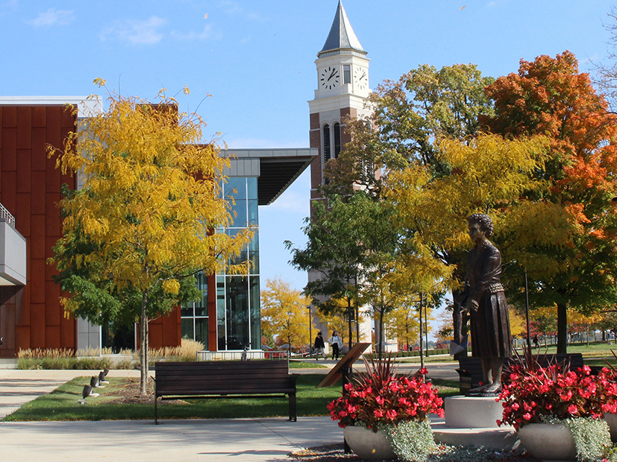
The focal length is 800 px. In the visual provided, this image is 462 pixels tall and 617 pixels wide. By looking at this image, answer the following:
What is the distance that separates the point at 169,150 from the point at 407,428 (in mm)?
10169

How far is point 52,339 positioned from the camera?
35204mm

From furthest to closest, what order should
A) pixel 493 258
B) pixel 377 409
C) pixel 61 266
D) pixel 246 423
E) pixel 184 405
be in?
pixel 61 266 → pixel 184 405 → pixel 246 423 → pixel 493 258 → pixel 377 409

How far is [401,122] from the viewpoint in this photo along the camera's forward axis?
3516 cm

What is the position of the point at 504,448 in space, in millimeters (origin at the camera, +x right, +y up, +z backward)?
(2084, -2323, -8619)

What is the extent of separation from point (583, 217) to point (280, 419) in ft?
47.3

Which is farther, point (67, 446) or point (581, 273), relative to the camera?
point (581, 273)

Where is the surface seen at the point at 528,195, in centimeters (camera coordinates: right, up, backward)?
(695, 112, -2564)

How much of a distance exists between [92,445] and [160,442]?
0.83 m

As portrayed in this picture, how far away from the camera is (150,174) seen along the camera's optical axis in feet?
54.7

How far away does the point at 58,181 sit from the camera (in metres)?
35.9

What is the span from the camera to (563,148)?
84.1ft

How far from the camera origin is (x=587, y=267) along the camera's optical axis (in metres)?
26.2

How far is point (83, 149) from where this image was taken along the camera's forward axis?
17.1 meters

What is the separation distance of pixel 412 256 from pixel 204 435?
43.1ft

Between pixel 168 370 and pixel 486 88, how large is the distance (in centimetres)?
2004

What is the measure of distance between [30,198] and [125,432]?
27.3m

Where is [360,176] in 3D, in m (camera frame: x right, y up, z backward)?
(2.45, 2.55, -37.93)

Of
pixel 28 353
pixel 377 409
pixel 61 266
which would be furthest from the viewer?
pixel 28 353

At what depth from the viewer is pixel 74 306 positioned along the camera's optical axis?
21.8 metres

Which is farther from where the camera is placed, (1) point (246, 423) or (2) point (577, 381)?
(1) point (246, 423)

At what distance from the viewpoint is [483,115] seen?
29918 mm

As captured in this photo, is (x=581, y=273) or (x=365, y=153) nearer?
(x=581, y=273)
